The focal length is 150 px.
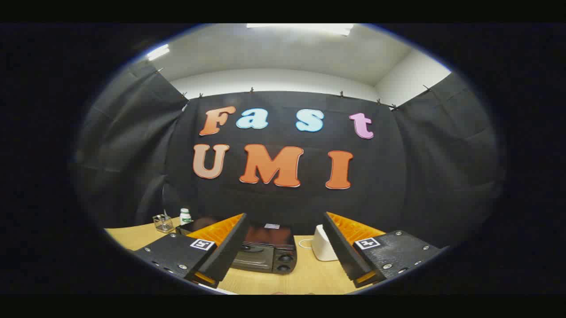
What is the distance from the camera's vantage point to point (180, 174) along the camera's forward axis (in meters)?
0.84

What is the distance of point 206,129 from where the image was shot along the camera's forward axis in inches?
34.89

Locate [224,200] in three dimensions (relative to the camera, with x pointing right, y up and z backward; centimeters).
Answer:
(-34.6, -27.6, -78.0)

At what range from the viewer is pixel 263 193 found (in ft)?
2.53

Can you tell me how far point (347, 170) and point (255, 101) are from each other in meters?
0.77

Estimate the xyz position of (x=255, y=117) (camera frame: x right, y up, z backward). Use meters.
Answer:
(-0.178, 0.305, -0.880)

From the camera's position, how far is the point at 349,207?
2.374 feet

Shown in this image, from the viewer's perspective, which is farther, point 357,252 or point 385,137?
point 385,137

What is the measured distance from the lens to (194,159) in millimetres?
847

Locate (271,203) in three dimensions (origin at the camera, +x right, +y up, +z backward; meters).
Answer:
(-0.064, -0.277, -0.757)

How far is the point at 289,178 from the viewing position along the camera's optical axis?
77.8 centimetres

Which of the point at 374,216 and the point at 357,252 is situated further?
the point at 374,216

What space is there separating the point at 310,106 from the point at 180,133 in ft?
3.21

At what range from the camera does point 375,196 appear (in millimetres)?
722

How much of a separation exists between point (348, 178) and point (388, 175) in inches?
11.59

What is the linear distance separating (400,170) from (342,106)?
2.085 ft

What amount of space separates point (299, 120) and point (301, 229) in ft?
2.42

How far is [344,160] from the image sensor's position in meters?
0.78

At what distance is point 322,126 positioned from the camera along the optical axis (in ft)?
2.75

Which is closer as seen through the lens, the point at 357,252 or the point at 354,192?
the point at 357,252

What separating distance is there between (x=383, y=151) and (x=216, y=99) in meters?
1.27
